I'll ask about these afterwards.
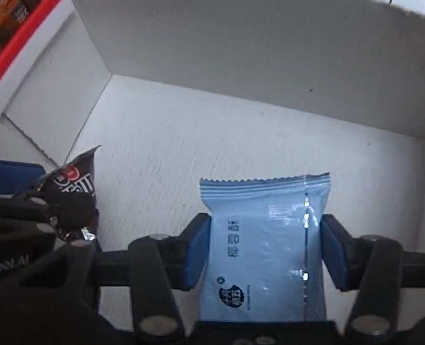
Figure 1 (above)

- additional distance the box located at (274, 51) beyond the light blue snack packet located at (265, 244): 8 cm.
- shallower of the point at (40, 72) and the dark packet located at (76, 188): The dark packet located at (76, 188).
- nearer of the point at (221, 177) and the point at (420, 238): The point at (420, 238).
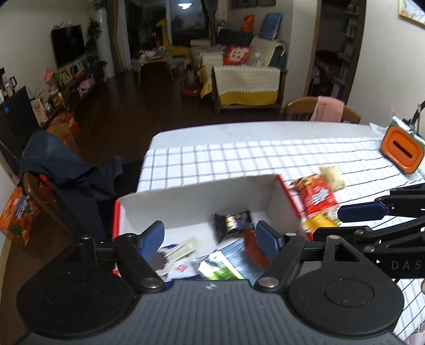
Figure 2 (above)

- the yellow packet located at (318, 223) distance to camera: 36 cm.
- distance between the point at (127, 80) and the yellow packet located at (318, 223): 405 cm.
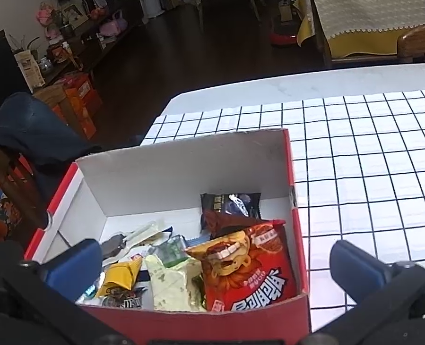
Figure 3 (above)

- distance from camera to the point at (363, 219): 40 cm.
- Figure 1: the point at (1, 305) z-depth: 6 cm.
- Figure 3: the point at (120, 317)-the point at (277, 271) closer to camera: The point at (120, 317).
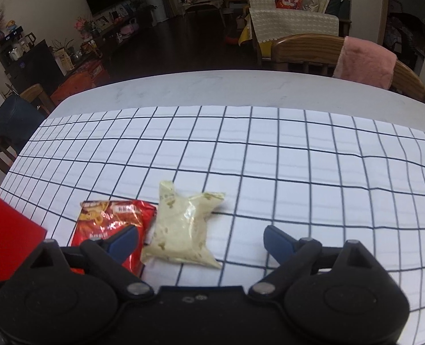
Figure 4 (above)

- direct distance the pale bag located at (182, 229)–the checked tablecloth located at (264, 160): 13 cm.
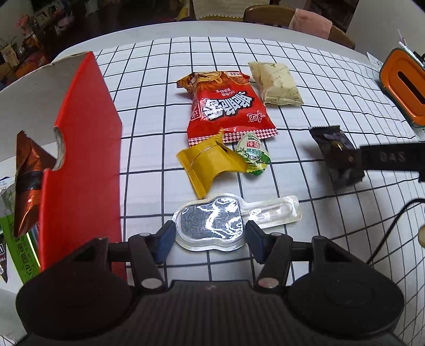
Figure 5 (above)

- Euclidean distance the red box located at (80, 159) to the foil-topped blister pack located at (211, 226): 12 cm.
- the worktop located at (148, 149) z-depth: 21 cm.
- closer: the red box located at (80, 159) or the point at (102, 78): The red box located at (80, 159).
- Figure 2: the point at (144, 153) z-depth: 172 cm.
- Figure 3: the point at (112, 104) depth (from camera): 261 cm.
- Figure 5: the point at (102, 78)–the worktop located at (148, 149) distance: 9 cm.
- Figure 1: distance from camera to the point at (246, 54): 23 cm.
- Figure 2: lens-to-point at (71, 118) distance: 185 cm.
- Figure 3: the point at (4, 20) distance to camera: 233 cm.
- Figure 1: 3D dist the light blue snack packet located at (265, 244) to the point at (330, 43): 13 cm.
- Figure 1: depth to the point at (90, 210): 19 cm.
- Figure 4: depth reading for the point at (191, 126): 30 cm.
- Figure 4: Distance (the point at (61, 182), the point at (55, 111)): 30 cm.
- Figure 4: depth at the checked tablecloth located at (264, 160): 24 cm.
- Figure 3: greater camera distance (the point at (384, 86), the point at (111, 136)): The point at (111, 136).
